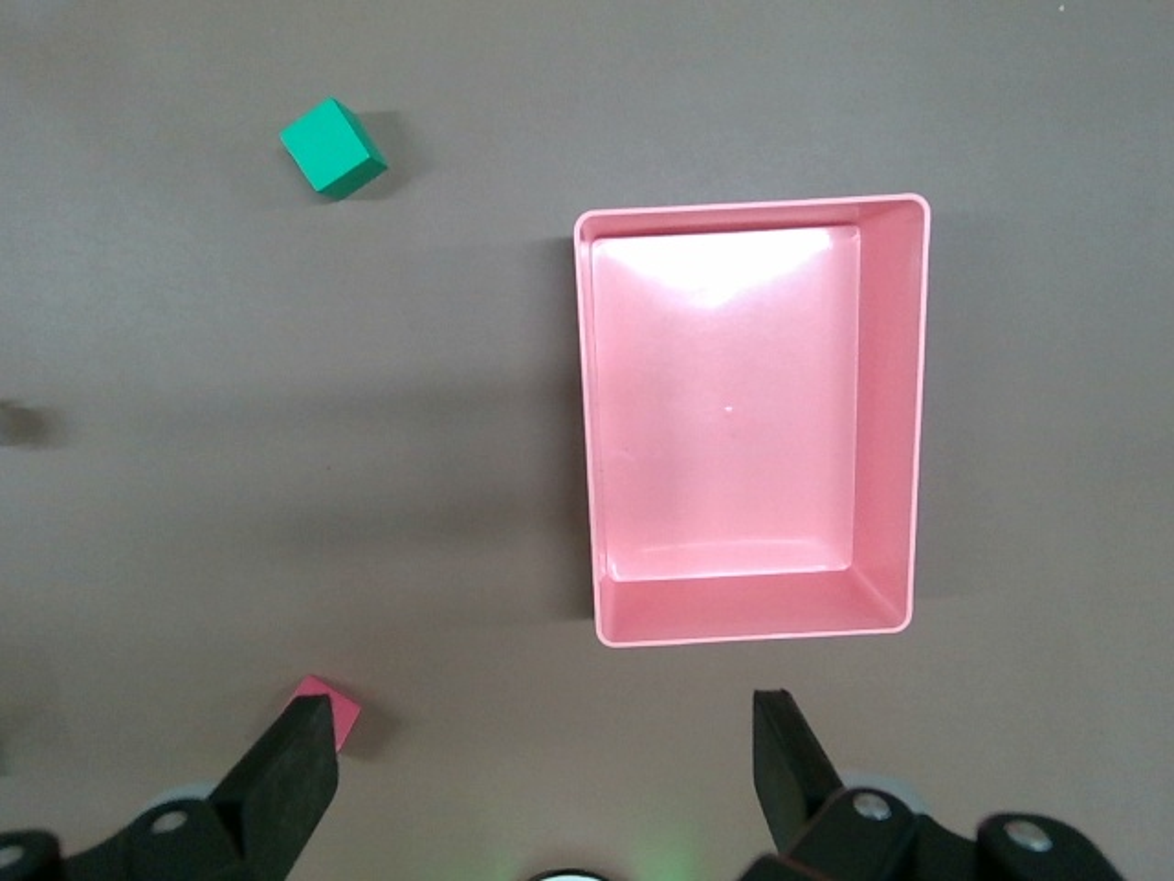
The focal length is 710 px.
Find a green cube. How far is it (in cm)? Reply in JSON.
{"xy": [327, 142], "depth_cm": 51.1}
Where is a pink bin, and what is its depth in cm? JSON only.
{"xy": [753, 334], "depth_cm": 59.1}
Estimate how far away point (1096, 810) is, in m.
0.691
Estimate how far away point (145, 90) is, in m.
0.553
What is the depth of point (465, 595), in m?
0.646
